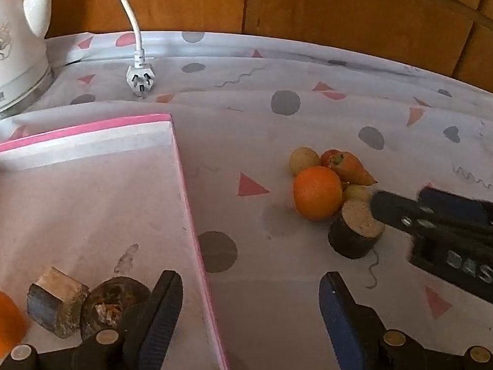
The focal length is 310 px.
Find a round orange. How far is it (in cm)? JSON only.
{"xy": [317, 186], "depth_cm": 20.3}
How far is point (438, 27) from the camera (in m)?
0.377
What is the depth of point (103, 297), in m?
0.134
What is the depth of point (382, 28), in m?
0.390
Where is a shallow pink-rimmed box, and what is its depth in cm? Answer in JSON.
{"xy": [92, 200], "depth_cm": 20.3}
